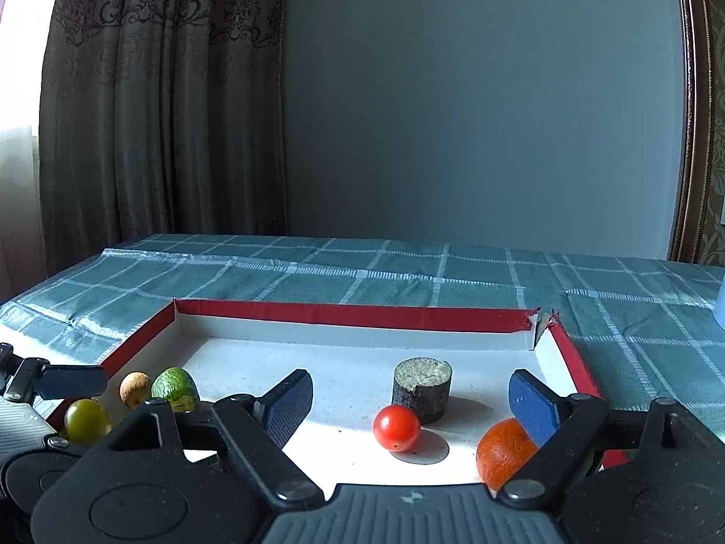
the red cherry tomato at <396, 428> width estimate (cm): 2.6
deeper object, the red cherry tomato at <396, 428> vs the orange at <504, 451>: red cherry tomato
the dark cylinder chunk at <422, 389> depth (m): 0.212
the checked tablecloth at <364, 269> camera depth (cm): 45.8
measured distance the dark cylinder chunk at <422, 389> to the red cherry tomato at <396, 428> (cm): 2.7
